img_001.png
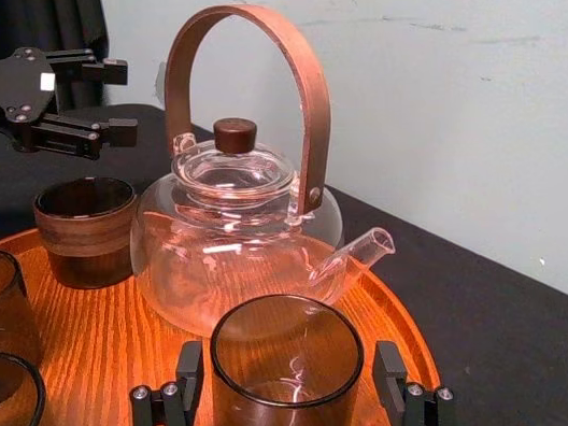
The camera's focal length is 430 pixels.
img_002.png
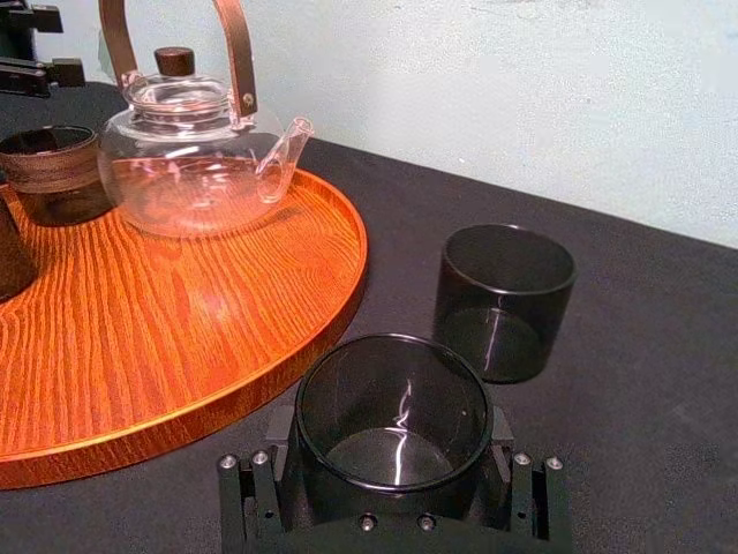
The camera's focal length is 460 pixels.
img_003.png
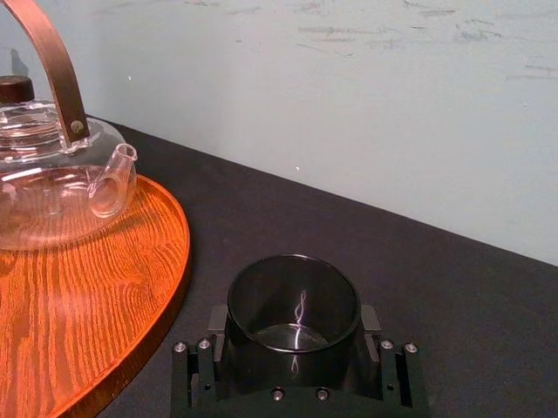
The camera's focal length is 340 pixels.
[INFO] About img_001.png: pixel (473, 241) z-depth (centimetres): 39
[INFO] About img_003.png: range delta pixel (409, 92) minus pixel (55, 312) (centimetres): 8
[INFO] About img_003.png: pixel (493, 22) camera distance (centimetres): 26
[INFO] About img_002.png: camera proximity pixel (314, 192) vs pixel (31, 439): pixel (31, 439)
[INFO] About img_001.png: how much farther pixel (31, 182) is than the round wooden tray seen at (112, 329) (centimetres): 20
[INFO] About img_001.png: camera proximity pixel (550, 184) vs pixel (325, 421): pixel (325, 421)
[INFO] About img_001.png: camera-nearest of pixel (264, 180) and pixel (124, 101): pixel (264, 180)
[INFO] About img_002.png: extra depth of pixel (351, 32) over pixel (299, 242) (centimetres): 12
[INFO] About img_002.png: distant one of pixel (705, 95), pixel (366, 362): pixel (705, 95)
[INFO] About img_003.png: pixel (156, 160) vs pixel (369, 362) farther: pixel (156, 160)
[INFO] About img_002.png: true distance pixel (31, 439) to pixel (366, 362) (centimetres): 15
